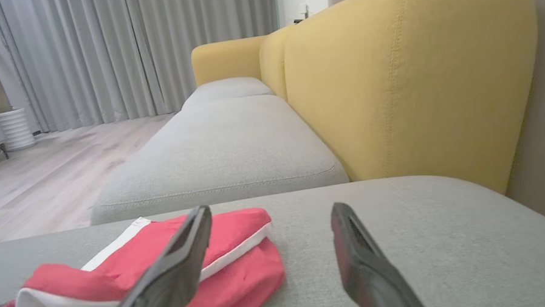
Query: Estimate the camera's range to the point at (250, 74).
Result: I'd estimate 278.5 cm.
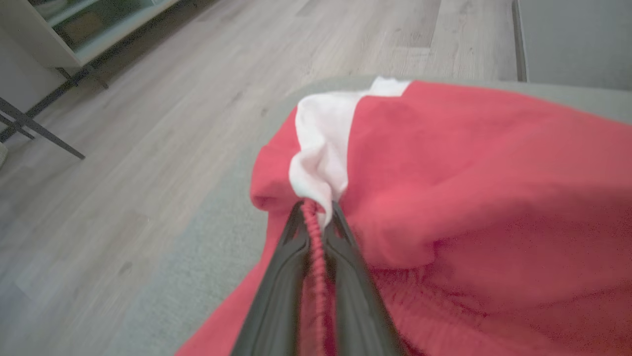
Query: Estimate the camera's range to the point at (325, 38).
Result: I'd estimate 107.7 cm.
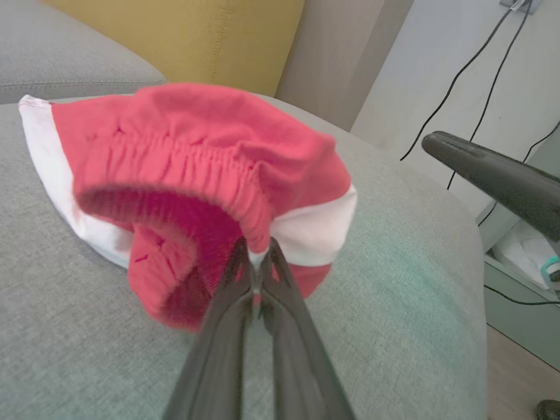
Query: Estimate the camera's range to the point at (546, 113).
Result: I'd estimate 78.3 cm.
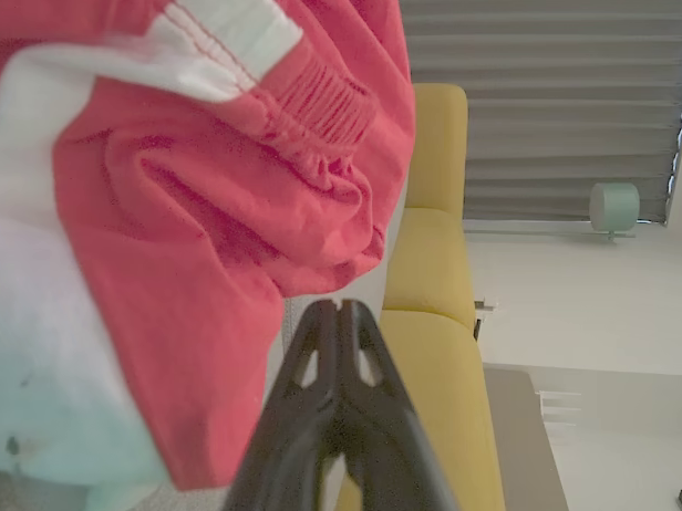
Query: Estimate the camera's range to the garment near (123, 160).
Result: I'd estimate 10.8 cm.
